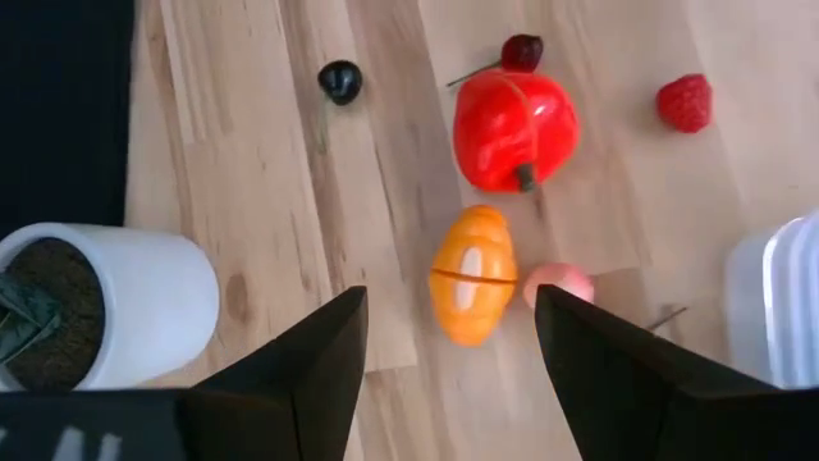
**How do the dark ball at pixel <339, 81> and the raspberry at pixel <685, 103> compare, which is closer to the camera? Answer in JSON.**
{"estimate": "raspberry"}

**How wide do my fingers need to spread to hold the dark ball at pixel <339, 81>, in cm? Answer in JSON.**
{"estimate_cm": 2.5}

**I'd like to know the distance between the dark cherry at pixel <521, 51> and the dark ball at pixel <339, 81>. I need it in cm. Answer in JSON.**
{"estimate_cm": 10.0}

